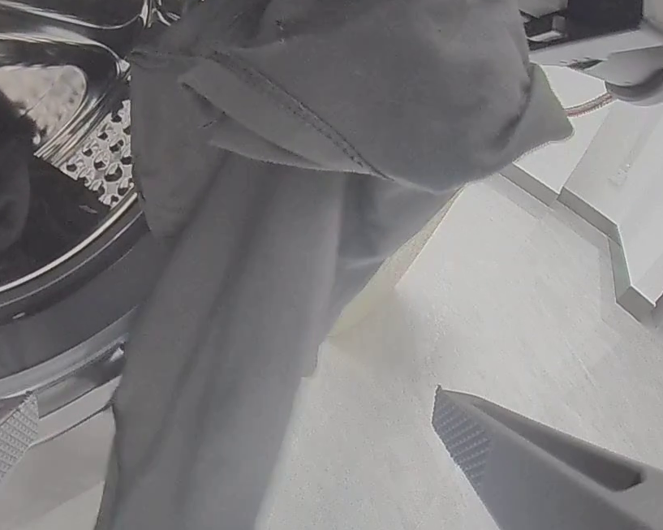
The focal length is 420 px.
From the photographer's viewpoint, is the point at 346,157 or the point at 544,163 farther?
the point at 544,163

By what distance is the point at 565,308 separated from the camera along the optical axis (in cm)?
143.8

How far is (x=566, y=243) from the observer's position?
2.00 meters

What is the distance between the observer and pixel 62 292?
26.9 cm

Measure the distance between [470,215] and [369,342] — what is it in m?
1.01

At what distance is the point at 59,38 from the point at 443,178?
0.44 meters

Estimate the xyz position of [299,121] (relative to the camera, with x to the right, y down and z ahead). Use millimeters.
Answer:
(-7, -37, 104)

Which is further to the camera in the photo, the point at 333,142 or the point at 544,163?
the point at 544,163

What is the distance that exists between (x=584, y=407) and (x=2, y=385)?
122.7 centimetres

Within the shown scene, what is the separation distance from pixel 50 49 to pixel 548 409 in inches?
46.20

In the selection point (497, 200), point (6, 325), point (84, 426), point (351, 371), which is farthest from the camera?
point (497, 200)

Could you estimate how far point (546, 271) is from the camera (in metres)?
1.60

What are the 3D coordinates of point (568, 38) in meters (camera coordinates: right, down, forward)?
(0.097, -0.082, 0.145)

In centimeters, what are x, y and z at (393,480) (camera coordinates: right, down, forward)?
(10.9, 34.2, 66.2)

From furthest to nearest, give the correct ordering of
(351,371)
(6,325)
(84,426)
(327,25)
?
(351,371) > (84,426) > (6,325) > (327,25)

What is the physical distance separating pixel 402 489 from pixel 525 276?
1040mm

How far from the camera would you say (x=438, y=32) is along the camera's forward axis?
9.7 cm

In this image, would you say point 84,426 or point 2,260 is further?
point 84,426

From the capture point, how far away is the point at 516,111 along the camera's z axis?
0.10 meters

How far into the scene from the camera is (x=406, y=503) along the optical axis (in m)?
0.64

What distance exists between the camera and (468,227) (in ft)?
5.21

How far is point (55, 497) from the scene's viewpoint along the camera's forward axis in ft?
1.20

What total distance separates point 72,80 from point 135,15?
0.11 m
